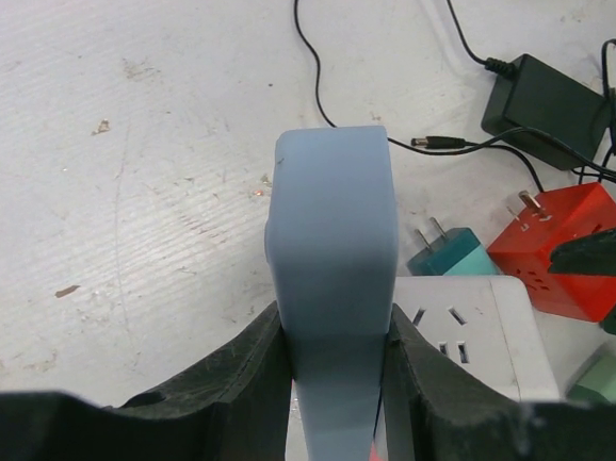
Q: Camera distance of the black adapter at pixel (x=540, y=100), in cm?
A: Close to 28.4 cm.
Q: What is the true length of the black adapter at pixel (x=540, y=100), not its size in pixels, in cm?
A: My estimate is 7.8 cm.
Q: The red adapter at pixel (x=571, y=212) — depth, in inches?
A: That's 10.2 in.
